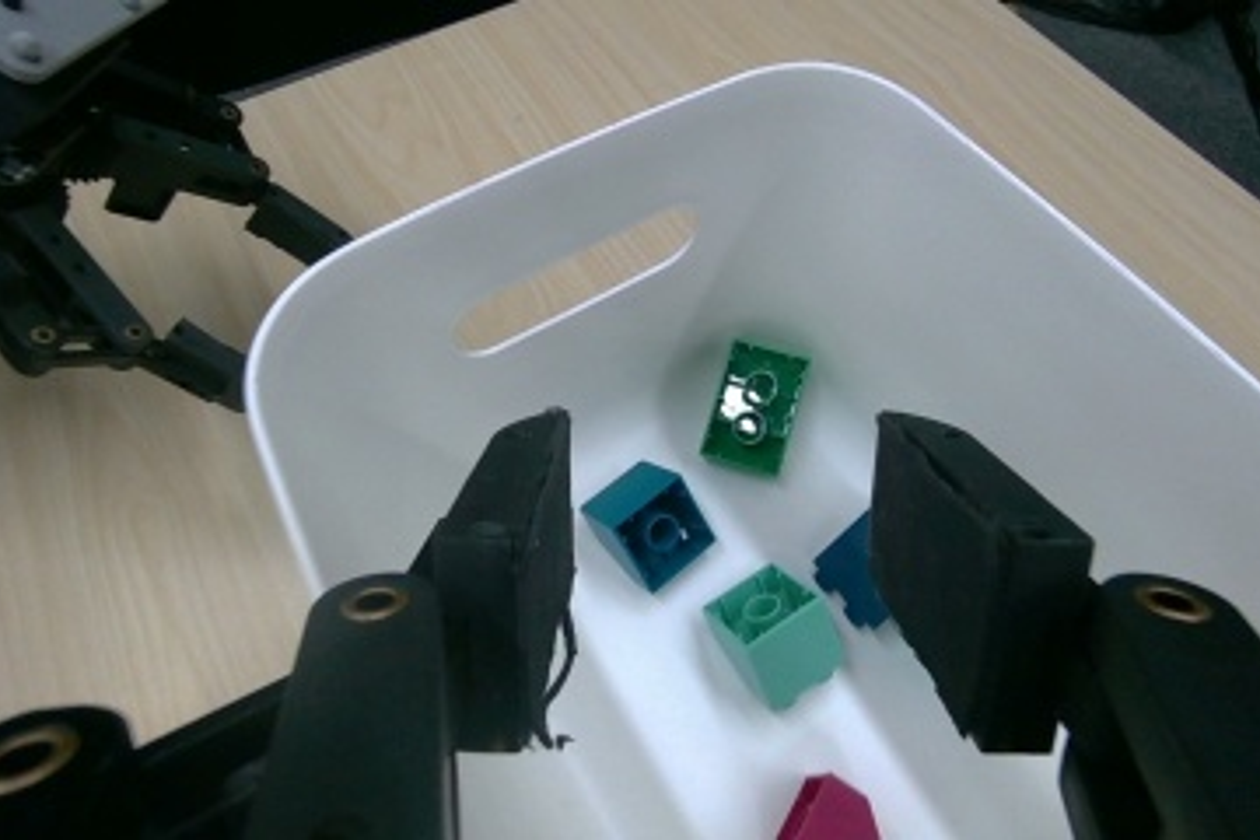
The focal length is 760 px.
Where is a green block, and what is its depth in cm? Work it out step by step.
Location: (747, 432)
Endpoints: (738, 468), (772, 350)
Size in the image = √((772 - 738)² + (468 - 350)²) = 123 px
Actual size ≈ 4.8 cm
Depth = focal length · actual size / size in the image = 760 · 4.8 / 123 = 29.7 cm
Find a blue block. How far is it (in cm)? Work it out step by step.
Location: (645, 516)
Endpoints: (619, 481), (683, 564)
Size in the image = √((683 - 619)² + (564 - 481)²) = 105 px
Actual size ≈ 3.8 cm
Depth = focal length · actual size / size in the image = 760 · 3.8 / 105 = 27.5 cm
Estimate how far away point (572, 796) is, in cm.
24.9
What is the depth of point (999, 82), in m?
0.426
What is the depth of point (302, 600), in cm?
28.3
